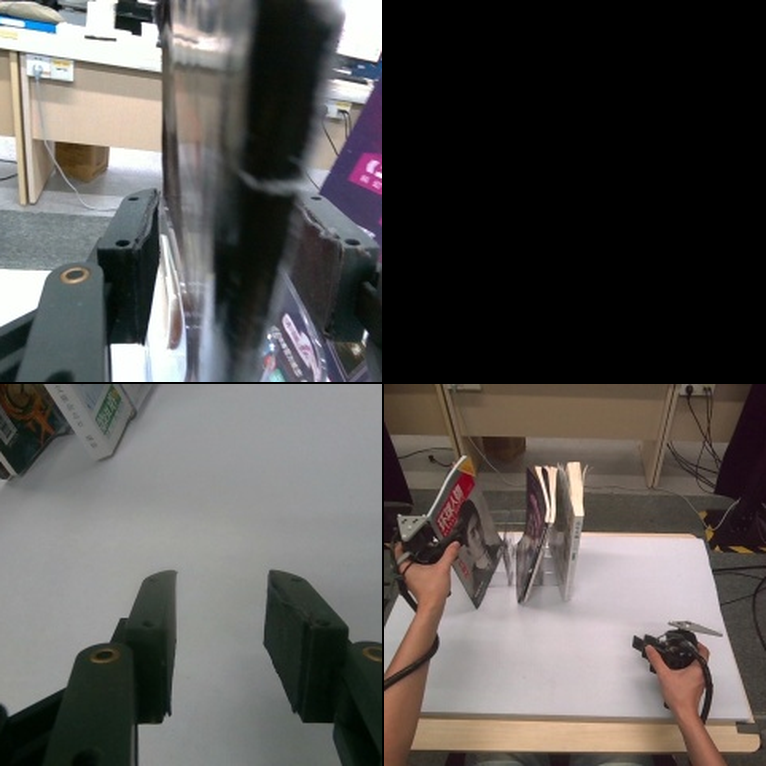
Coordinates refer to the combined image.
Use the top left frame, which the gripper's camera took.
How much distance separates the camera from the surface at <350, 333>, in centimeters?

7.8 centimeters

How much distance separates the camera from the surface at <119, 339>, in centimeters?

7.9 centimeters

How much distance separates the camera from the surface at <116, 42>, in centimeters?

144.2 centimeters

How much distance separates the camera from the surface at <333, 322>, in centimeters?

7.7 centimeters

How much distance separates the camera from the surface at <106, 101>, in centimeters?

143.0 centimeters

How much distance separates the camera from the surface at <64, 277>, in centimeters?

6.9 centimeters

